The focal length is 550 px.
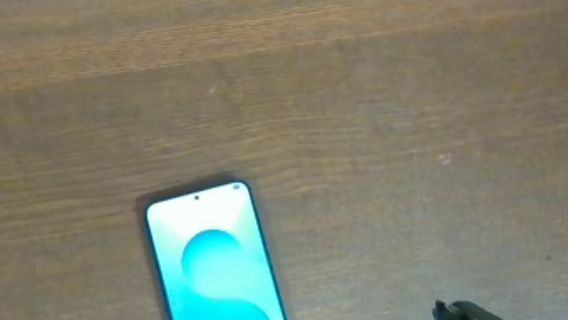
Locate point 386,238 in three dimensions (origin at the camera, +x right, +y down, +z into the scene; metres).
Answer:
(0.071, 0.056, 0.414)

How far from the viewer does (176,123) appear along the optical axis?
0.38 meters

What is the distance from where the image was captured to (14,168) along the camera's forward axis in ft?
1.14

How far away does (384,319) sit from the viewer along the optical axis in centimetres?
40.6

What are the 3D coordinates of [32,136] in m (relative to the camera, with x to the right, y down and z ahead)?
(-0.173, -0.016, 0.352)

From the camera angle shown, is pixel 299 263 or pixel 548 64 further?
pixel 548 64

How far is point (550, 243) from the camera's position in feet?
1.48

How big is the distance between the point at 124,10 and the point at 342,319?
27.0cm

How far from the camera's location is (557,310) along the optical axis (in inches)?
17.50

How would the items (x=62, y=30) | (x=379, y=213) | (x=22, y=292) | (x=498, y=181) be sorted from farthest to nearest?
1. (x=498, y=181)
2. (x=379, y=213)
3. (x=62, y=30)
4. (x=22, y=292)

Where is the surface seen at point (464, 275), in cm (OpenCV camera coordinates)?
(12.9, 8.4, 42.8)

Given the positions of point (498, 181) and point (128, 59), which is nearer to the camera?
point (128, 59)

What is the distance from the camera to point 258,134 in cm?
39.8

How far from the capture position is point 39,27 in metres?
0.36

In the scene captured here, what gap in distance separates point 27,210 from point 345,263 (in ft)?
0.74

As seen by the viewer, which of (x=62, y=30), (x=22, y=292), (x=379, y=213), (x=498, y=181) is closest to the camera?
(x=22, y=292)

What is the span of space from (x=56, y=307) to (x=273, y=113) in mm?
202

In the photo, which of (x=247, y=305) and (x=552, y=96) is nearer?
(x=247, y=305)

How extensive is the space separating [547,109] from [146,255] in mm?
333

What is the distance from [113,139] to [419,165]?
227 mm

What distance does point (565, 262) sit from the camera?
0.45 metres

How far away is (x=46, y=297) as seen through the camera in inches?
13.47

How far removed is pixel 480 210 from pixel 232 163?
191mm
